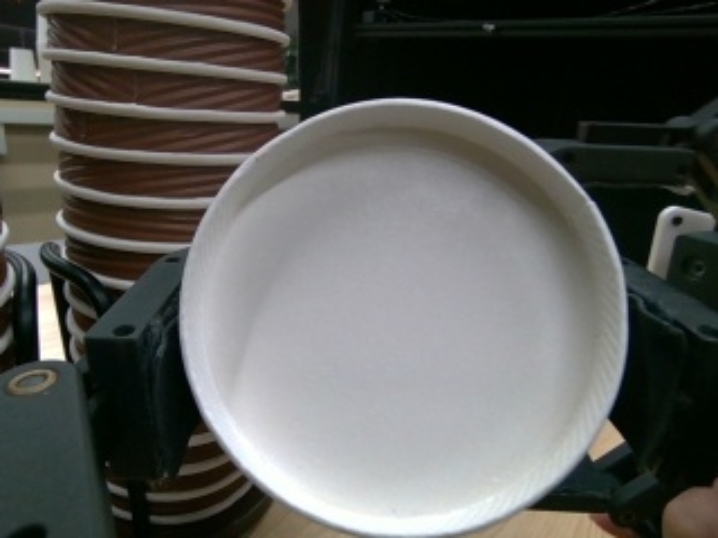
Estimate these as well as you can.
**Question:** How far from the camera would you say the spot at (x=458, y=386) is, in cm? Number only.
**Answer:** 8.4

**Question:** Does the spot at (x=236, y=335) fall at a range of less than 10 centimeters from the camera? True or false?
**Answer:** true

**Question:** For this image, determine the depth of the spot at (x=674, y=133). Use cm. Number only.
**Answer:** 10.0

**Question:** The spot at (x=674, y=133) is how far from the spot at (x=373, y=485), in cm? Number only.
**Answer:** 9.0

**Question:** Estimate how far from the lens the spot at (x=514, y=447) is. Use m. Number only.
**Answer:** 0.081

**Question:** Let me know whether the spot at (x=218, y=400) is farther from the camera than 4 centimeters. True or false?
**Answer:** true

